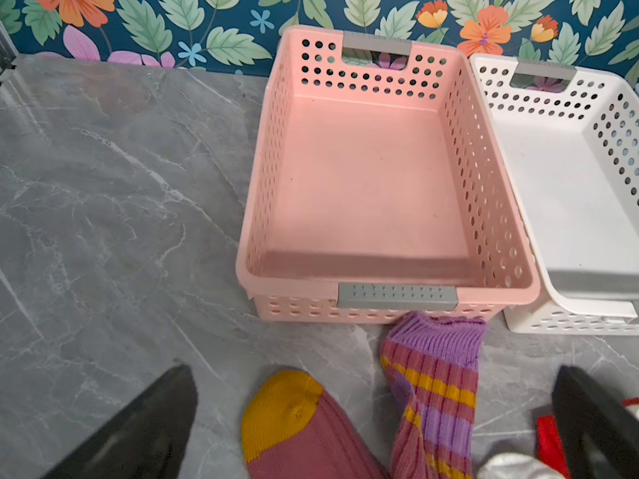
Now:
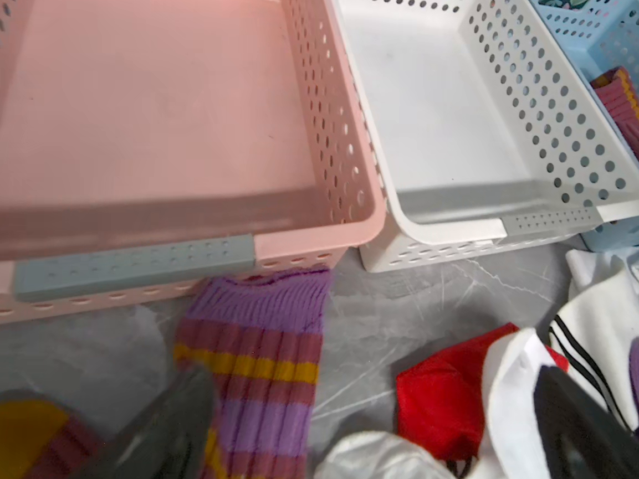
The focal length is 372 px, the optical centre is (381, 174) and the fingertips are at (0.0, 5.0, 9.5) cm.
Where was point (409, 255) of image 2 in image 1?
[549, 322]
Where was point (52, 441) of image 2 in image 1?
[319, 401]
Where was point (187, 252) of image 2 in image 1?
[420, 291]
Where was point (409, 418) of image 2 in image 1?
[548, 454]
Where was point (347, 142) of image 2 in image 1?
[505, 228]
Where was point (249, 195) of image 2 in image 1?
[422, 259]
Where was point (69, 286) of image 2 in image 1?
[361, 301]
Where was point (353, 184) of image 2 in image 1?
[510, 260]
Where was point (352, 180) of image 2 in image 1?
[509, 257]
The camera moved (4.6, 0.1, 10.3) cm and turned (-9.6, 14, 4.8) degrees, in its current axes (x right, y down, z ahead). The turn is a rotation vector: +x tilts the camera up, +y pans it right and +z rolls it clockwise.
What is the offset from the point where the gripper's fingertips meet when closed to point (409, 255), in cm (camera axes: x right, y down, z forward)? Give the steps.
In image 1: (549, 322)
Lens distortion: small
Without the rotation = (549, 322) rotated by (9.6, -14, -4.8) degrees = (451, 236)
Shift in x = 451 - 409 = 42 px
Pixels from centre = 451 - 381 = 70 px
Depth = (focal length * move right - pixels from centre * move ahead) / shift = (372 * 4.6 - 70 * 10.3) / 42 = (1711.2 - 721) / 42 = 990.2 / 42 = 23.6 cm
Right of the camera ≈ 1.7 cm
Down from the camera ≈ 4.8 cm
From the fingertips = (right, down, depth) - fingertips = (1.7, 4.8, 23.6) - (0.0, 5.0, 9.5) = (1.7, -0.2, 14.1) cm
Between the fingers? no
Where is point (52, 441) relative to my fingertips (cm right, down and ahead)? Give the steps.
In image 1: (319, 401)
Lens distortion: small
Without the rotation = (319, 401) rotated by (9.6, -14, -4.8) degrees = (246, 342)
Shift in x = 246 - 52 = 194 px
Pixels from centre = 246 - 381 = -135 px
Depth = (focal length * move right - pixels from centre * move ahead) / shift = (372 * 4.6 - (-135) * 10.3) / 194 = (1711.2 - (-1390.5)) / 194 = 3101.7 / 194 = 16.0 cm
Right of the camera ≈ -14.2 cm
Down from the camera ≈ 10.8 cm
From the fingertips = (right, down, depth) - fingertips = (-14.2, 10.8, 16.0) - (0.0, 5.0, 9.5) = (-14.2, 5.8, 6.5) cm
Between the fingers? no
